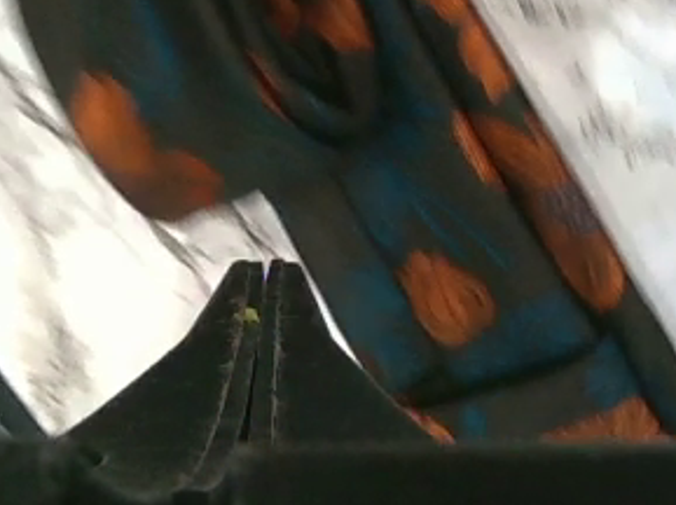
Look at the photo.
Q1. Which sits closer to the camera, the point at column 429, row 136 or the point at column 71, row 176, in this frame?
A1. point at column 429, row 136

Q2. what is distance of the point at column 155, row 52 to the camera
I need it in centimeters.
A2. 14.9

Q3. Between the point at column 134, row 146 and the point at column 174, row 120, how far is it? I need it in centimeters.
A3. 1.1

